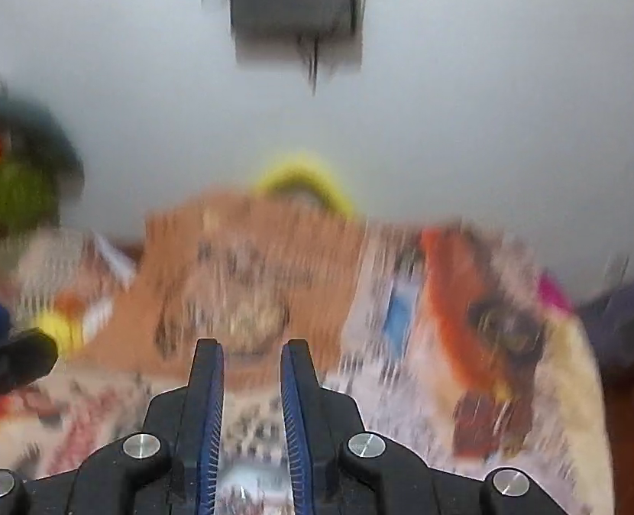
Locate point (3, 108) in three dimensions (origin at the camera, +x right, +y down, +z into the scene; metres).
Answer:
(-1.085, -0.524, 1.330)

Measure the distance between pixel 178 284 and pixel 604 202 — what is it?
1.43 metres

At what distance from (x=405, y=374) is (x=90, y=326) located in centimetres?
57.0

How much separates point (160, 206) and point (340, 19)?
3.138ft

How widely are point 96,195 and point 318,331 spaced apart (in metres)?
1.44

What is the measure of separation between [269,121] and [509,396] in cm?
118.5

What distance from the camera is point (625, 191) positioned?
1.39m

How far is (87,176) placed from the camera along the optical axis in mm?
1711

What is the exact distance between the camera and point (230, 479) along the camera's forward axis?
0.37 metres

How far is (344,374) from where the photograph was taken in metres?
0.58

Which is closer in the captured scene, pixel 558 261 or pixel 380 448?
pixel 380 448

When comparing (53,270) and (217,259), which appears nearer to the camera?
(217,259)

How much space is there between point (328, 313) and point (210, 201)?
1.163 feet

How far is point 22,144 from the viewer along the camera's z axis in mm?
1438

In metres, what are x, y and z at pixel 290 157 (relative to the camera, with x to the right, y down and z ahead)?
(-0.085, -0.336, 1.557)

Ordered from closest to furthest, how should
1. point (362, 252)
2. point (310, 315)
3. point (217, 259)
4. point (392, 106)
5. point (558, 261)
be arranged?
point (310, 315), point (217, 259), point (362, 252), point (392, 106), point (558, 261)

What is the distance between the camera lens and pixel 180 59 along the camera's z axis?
146.1 cm

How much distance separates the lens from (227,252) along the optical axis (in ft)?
2.58

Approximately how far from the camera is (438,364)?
67.4 cm

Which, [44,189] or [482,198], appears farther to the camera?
[44,189]

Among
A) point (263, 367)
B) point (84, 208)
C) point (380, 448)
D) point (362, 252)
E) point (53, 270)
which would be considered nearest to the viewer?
point (380, 448)

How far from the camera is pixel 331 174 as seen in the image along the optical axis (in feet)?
5.12

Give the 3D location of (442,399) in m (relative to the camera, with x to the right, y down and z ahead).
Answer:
(0.179, 0.195, 0.622)
